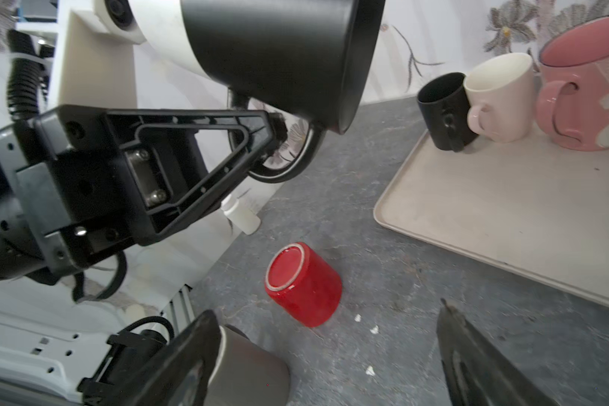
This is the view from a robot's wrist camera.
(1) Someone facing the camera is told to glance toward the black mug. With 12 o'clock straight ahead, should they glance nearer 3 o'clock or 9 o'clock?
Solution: 9 o'clock
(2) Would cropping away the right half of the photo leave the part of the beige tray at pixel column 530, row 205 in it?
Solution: no
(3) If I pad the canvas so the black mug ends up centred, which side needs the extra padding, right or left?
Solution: right
